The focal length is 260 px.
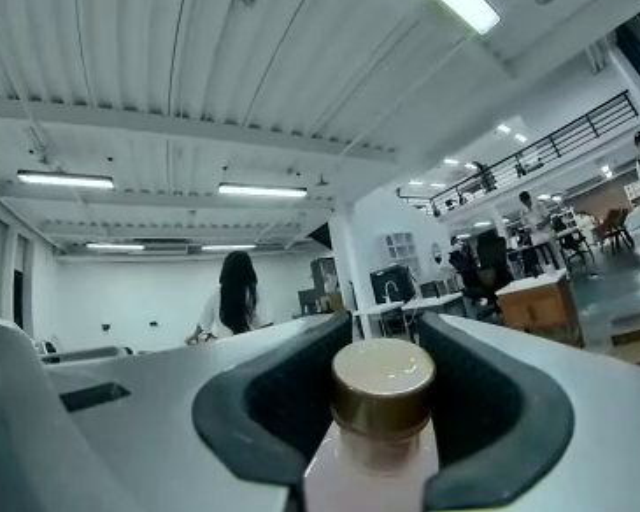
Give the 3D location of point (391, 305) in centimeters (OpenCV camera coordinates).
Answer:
(101.7, 75.4, 384.4)

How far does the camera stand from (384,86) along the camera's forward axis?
209.4cm

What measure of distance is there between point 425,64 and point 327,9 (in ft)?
3.482

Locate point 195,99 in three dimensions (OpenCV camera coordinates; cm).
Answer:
(-116.7, -129.2, 204.3)

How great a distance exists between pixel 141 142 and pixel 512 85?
4.045m

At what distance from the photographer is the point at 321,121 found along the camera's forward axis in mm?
2602

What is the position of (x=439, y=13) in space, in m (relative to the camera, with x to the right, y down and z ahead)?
(0.749, -1.640, 1.182)

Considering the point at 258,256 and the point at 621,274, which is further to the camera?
the point at 258,256

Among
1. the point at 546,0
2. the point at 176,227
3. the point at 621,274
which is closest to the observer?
the point at 546,0

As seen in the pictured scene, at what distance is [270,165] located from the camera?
11.361 ft

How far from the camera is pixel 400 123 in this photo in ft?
9.051

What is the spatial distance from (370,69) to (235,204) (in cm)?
316.5

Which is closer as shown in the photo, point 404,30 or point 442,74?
point 404,30

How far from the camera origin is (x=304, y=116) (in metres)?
2.474

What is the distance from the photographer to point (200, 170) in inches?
132.75

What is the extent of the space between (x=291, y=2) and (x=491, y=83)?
216.8cm

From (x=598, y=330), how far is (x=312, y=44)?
346.1 cm

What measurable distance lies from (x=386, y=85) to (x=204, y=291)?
19.209 feet

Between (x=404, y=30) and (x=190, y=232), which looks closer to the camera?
(x=404, y=30)

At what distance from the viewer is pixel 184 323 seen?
6.126m

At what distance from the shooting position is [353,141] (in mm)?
2771

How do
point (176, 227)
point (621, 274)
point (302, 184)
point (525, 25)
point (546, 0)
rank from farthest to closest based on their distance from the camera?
point (176, 227) → point (302, 184) → point (621, 274) → point (525, 25) → point (546, 0)

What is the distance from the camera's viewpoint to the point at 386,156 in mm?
3364
